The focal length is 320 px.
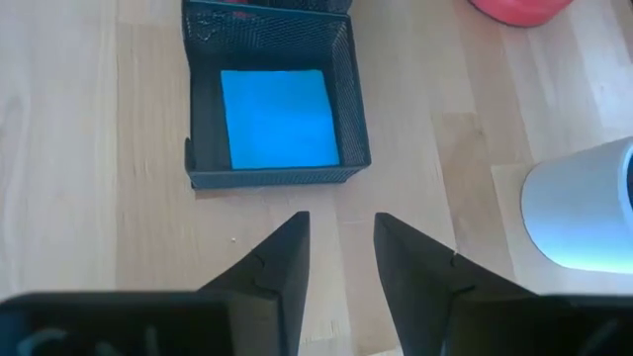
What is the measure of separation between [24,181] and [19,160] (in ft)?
0.045

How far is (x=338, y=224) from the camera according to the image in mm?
233

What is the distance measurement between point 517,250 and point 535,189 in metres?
0.053

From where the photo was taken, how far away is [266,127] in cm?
23.0

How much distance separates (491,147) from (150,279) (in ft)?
0.928

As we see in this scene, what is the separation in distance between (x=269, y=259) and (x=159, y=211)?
164 mm

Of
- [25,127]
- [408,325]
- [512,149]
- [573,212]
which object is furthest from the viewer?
[512,149]

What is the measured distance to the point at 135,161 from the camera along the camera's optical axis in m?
0.210

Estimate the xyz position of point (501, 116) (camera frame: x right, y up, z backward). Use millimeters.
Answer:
(169, 57, -290)

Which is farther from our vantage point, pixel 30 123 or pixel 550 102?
pixel 550 102

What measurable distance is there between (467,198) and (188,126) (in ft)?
0.732

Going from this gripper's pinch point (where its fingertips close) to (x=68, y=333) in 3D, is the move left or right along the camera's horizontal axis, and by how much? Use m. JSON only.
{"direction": "left", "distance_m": 0.037}

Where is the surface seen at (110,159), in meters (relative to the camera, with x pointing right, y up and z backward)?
(-0.133, 0.012, -0.207)

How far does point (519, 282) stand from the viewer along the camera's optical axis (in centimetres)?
25.8

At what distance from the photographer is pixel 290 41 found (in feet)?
0.739

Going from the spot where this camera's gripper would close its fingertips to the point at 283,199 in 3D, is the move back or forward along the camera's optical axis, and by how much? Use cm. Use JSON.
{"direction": "forward", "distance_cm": 11.9}

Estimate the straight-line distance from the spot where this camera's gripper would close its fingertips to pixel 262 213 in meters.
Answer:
0.123

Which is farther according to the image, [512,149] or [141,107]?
[512,149]

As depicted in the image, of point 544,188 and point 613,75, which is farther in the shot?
point 613,75

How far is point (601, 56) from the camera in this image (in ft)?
1.107

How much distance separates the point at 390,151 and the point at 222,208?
5.31 inches

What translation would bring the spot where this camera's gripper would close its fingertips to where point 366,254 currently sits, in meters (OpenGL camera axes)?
(0.026, -0.036, -0.124)

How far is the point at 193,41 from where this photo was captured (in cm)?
20.0

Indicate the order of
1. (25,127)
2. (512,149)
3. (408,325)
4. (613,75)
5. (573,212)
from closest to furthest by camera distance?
1. (408,325)
2. (25,127)
3. (573,212)
4. (512,149)
5. (613,75)

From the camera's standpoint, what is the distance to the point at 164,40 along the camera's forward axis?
0.762ft

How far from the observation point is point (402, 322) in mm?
85

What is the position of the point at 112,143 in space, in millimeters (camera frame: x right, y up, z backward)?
(-133, 23, -209)
